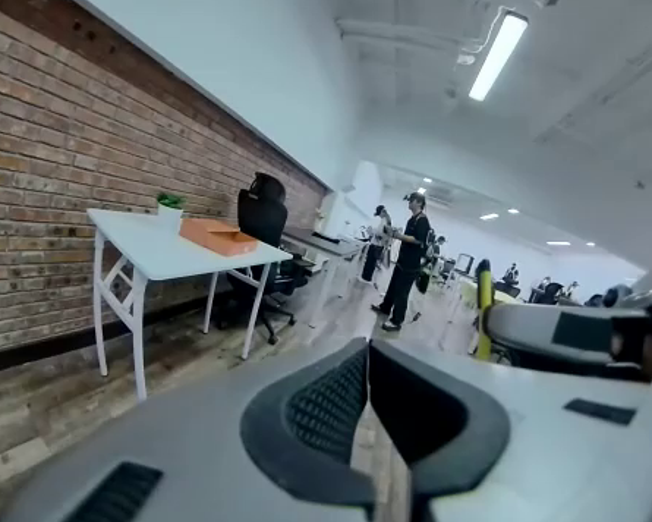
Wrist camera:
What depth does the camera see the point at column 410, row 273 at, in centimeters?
approx. 264 cm

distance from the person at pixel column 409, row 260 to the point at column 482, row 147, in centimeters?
approx. 224 cm

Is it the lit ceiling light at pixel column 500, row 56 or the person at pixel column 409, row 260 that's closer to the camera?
the lit ceiling light

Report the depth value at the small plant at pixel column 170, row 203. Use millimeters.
approx. 853 mm

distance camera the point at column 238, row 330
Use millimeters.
approx. 1721 mm

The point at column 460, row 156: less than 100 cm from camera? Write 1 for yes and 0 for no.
0

